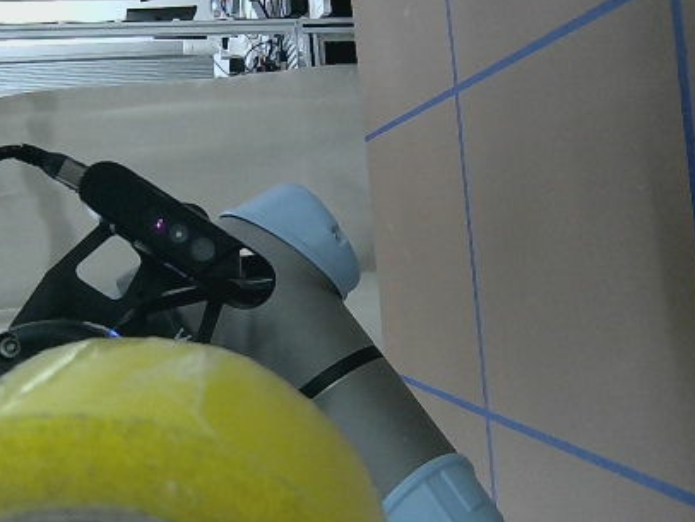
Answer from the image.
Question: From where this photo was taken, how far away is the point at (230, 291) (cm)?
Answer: 31.4 cm

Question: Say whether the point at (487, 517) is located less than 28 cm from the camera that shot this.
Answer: no

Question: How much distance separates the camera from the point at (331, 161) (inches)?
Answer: 67.2 in

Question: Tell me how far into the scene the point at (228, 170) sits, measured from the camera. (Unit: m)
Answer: 1.655 m

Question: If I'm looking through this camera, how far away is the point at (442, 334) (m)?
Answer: 1.110 m

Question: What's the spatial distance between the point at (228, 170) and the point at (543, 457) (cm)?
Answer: 99.9 cm

